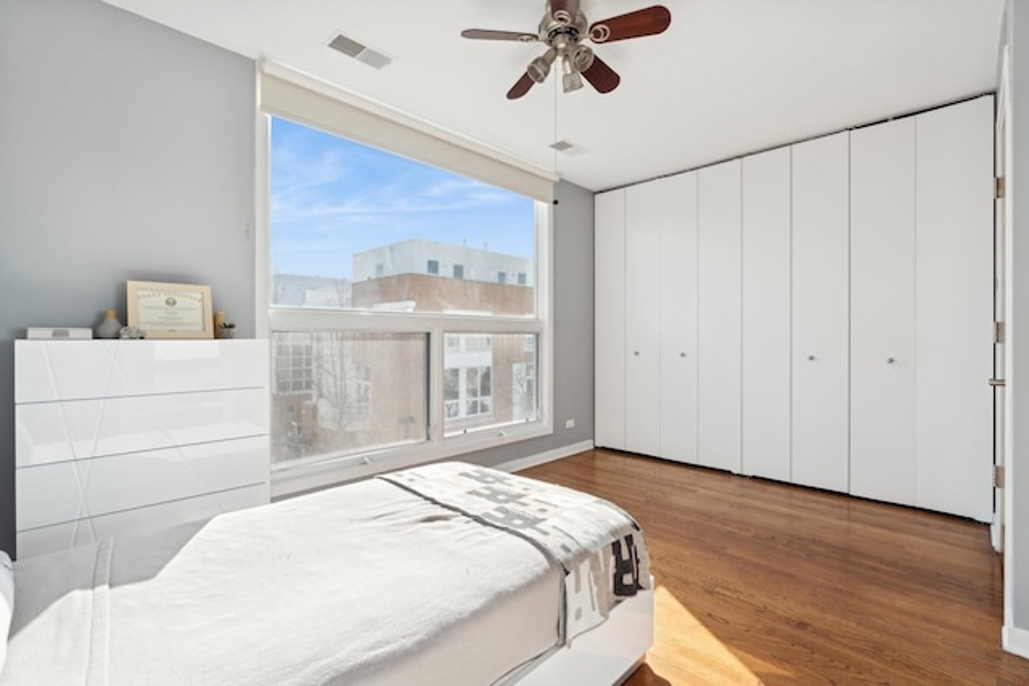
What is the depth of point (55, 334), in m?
2.016
